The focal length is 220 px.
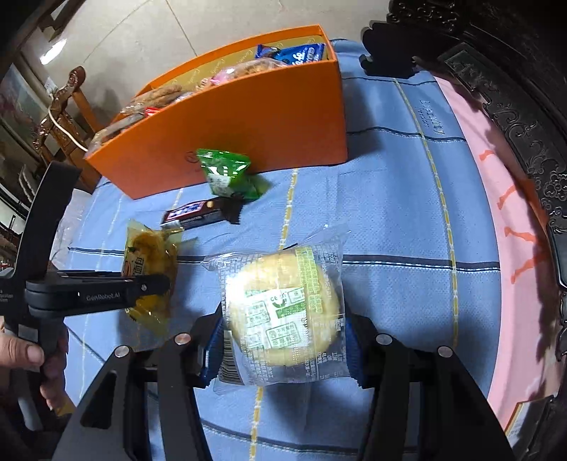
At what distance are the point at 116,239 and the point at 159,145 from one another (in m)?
0.183

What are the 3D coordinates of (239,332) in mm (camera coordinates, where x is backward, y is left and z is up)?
(-93, 20, -41)

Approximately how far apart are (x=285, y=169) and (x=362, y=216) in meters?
0.098

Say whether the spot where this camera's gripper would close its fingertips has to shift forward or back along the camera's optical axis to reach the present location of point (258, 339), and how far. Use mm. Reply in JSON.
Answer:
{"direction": "back", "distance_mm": 38}

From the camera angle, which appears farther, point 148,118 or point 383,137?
point 383,137

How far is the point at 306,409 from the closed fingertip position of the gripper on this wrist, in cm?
10.2

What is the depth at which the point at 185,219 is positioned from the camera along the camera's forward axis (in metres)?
0.218

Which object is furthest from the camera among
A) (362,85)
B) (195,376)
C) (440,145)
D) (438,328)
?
(362,85)

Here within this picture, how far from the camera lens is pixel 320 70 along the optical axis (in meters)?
0.122

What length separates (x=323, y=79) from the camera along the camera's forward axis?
0.425 ft

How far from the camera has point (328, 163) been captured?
0.719ft

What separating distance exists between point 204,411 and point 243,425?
4.2 centimetres

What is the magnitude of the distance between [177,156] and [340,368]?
0.246 metres

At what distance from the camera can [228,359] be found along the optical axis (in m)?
0.093

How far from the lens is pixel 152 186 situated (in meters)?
0.261

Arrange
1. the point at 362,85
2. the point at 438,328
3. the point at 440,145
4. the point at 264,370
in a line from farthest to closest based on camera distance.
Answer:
the point at 362,85, the point at 440,145, the point at 438,328, the point at 264,370

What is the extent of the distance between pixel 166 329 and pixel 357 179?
250mm

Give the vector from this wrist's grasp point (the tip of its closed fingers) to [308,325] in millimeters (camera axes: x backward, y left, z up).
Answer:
(37, -10, -1)

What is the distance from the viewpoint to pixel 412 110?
23.4cm

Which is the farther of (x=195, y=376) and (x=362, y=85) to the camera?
(x=362, y=85)

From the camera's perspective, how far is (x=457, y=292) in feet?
0.475

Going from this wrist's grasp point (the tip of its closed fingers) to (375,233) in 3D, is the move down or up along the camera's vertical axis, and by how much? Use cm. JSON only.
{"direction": "up", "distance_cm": 4.4}

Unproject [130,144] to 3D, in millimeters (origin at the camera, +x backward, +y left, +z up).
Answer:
(-184, 173, 110)

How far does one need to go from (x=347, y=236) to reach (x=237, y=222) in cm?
10.9

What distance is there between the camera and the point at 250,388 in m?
0.157

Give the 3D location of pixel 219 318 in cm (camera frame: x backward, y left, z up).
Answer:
(-9.2, 2.9, -3.5)
